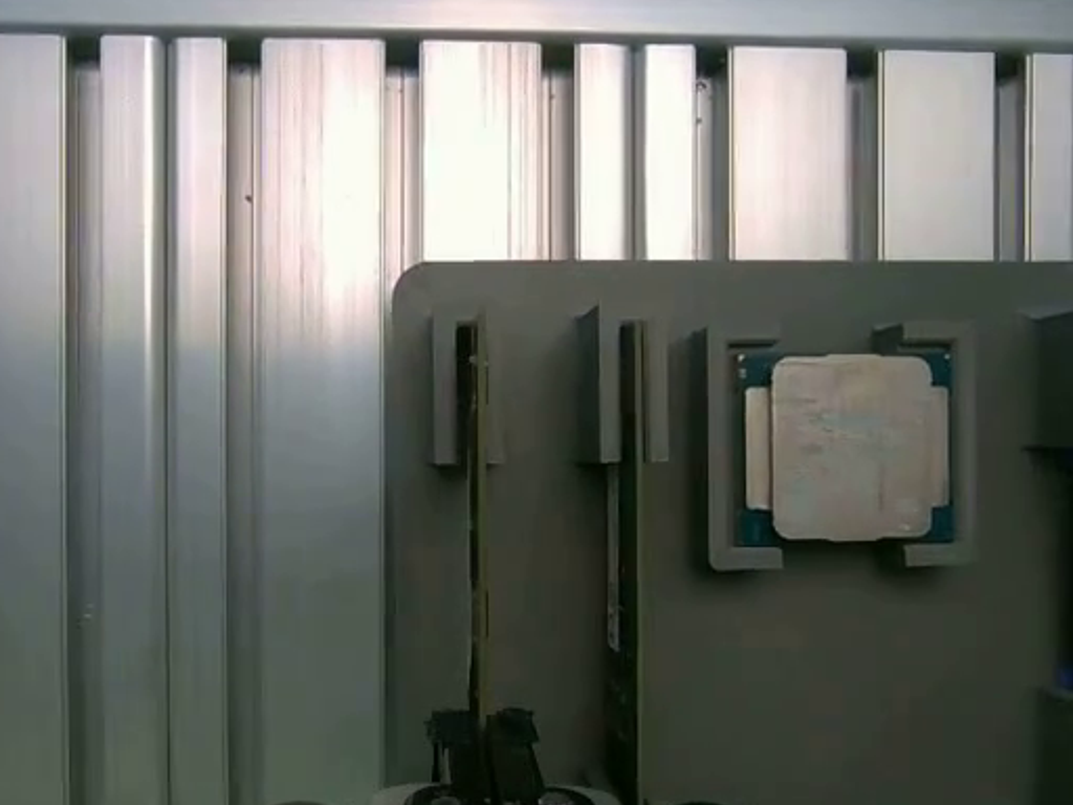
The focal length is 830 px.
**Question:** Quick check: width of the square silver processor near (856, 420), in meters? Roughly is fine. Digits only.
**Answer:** 0.04

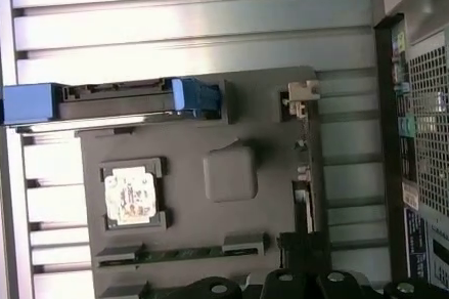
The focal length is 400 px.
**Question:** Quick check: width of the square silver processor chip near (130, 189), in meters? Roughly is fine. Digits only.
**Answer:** 0.04

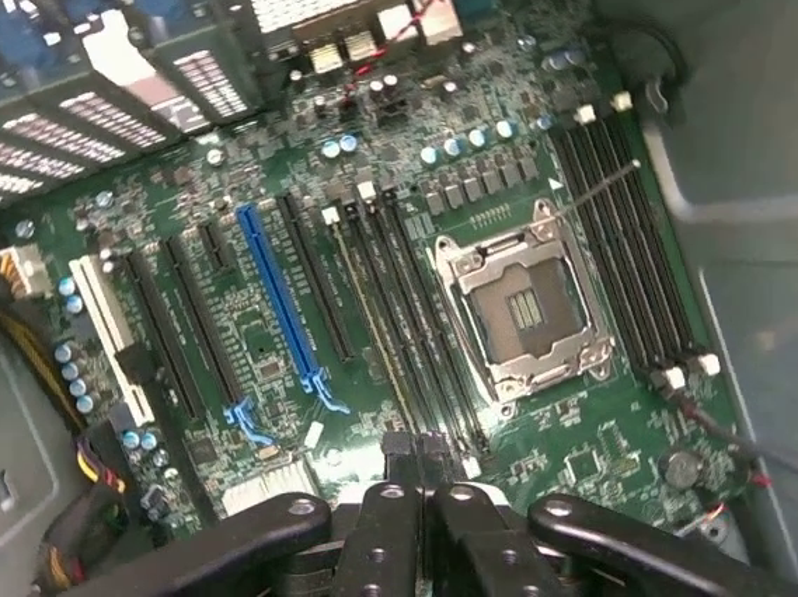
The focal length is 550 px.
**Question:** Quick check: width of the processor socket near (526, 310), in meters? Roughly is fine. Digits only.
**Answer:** 0.08

